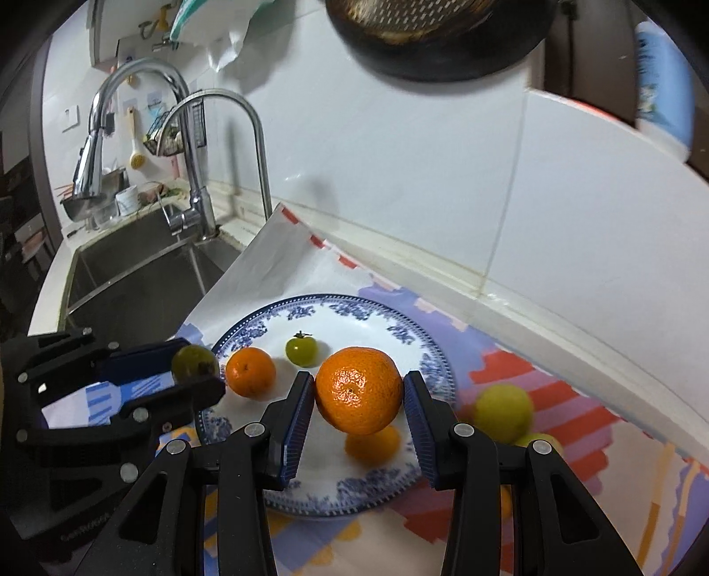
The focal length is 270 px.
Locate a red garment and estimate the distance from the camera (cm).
Can't see any red garment.
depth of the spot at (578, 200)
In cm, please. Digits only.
15.1
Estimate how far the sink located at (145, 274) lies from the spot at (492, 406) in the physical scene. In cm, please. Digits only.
56.4
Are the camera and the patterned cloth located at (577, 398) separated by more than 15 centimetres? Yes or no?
Yes.
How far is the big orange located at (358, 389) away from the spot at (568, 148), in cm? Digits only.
22.3
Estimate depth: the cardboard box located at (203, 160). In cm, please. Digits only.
No cardboard box in view.
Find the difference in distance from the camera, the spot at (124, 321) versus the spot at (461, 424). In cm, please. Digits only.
23.0
